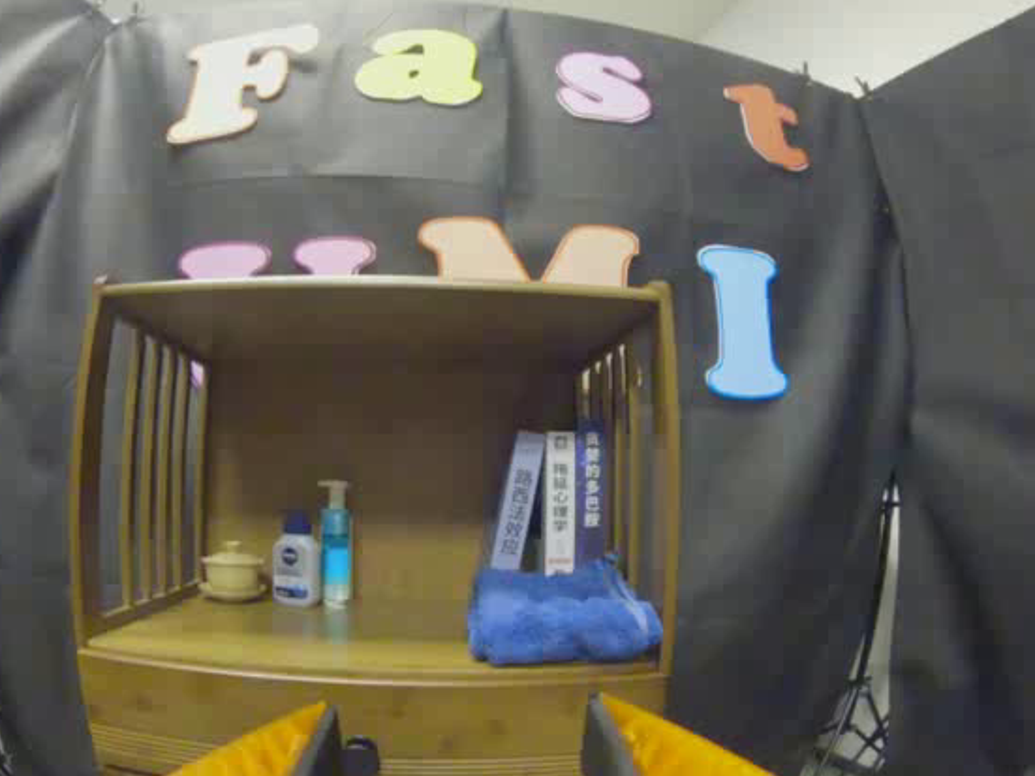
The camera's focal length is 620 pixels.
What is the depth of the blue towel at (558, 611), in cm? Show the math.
Physical span ≈ 16.8 cm
Edges: (467, 615), (653, 608)
Span in the image = √((653 − 467)² + (615 − 608)²) = 186 px
Distance from the camera = focal length × physical span / span in the image = 620 × 16.8 / 186 = 56.0 cm
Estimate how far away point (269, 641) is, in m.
0.588
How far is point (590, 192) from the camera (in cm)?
94.0
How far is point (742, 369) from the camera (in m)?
0.941
